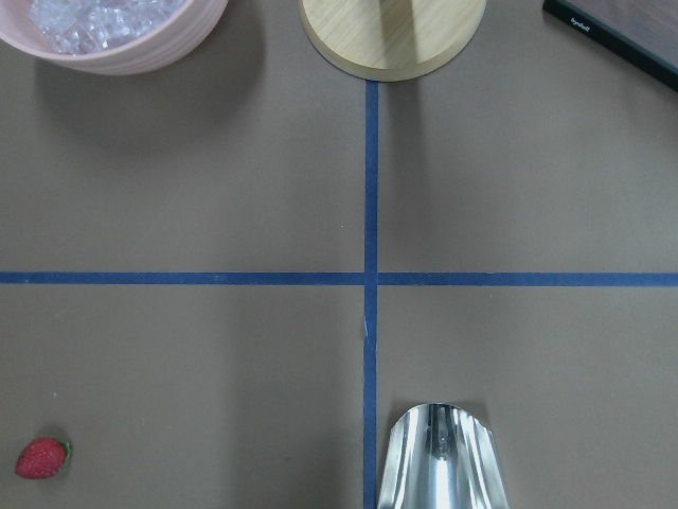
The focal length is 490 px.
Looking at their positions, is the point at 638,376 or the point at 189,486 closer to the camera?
the point at 638,376

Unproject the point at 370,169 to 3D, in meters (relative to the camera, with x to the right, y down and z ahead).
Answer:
(0.024, -0.066, 0.387)

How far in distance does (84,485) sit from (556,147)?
0.456 meters

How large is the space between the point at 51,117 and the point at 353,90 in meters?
0.260

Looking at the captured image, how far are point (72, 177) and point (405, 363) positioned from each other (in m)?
0.315

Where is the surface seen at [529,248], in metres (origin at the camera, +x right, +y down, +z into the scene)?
(0.142, -0.003, 0.370)

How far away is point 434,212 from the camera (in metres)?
0.379

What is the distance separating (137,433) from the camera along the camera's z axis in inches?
15.34

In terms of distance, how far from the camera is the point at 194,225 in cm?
39.9

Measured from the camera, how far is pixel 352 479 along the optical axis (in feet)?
1.212

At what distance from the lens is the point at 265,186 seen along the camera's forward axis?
39.5 cm

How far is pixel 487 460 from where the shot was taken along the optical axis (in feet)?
1.122

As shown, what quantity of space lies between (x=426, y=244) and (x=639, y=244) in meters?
0.156

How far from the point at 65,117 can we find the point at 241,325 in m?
0.236

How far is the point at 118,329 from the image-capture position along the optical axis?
0.398 m

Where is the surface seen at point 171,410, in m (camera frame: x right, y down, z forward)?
(-0.134, 0.125, 0.388)

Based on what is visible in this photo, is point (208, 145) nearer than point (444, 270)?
No

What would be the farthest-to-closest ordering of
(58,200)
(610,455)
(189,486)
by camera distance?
(58,200) > (189,486) > (610,455)

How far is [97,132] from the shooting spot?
414mm

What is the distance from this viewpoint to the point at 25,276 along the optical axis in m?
0.411

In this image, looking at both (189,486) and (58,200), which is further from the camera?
(58,200)

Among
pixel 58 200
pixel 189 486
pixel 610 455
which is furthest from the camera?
pixel 58 200

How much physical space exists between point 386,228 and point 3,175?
13.04 inches
